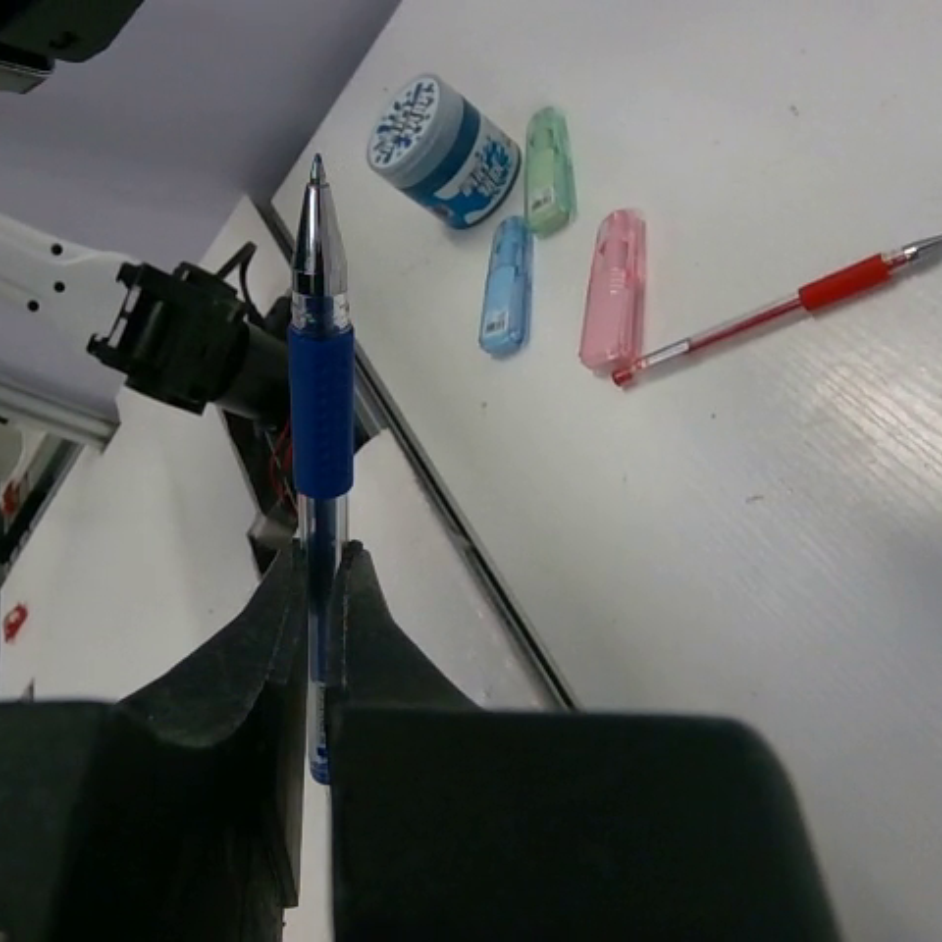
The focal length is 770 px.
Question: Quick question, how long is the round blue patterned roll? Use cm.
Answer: Approximately 9.1 cm.

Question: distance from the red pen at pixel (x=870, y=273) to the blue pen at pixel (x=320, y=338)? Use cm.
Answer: Approximately 26.3 cm.

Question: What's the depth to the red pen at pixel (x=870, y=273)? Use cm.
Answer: Approximately 28.2 cm.

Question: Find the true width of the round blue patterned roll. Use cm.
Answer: Approximately 6.0 cm.

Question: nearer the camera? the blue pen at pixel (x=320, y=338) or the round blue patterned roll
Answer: The blue pen.

